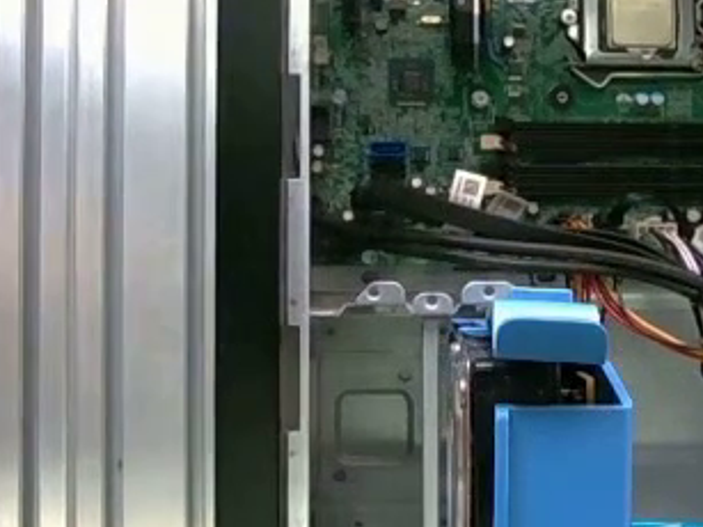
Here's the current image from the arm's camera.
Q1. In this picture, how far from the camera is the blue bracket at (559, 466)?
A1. approximately 4.9 in

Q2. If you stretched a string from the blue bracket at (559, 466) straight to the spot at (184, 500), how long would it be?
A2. approximately 13.9 in

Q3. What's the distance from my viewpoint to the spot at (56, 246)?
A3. approximately 18.1 in

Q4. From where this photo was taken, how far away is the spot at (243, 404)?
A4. approximately 10.7 in

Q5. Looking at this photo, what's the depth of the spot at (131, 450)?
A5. approximately 17.7 in

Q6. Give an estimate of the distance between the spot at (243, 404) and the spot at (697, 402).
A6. approximately 10.0 in

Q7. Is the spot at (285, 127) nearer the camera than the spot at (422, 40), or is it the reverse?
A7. the spot at (285, 127)

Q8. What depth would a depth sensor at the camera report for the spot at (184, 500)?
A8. approximately 17.6 in

